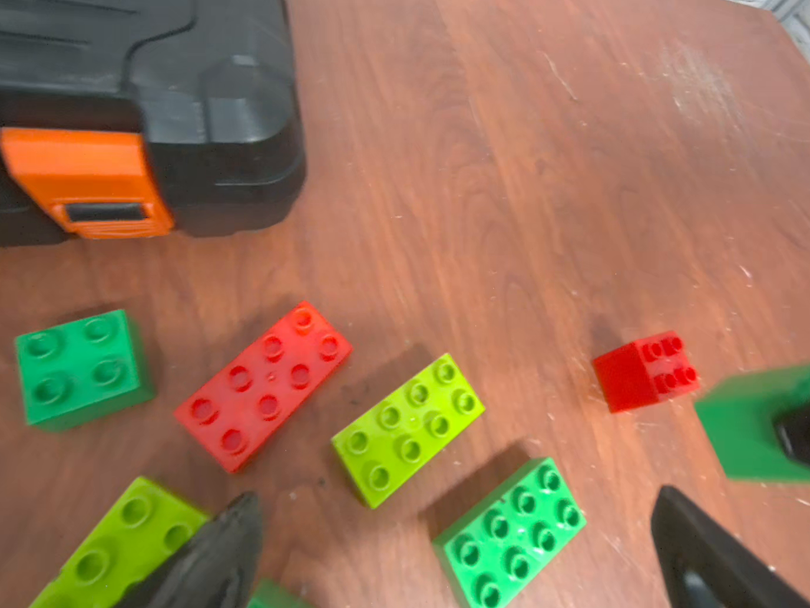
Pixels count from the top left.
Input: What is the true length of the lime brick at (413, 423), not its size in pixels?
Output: 2.5in
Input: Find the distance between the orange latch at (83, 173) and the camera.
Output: 5.3in
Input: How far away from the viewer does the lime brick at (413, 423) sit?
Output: 7.0in
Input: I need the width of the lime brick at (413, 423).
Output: 1.2in
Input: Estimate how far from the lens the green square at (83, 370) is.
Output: 5.8in
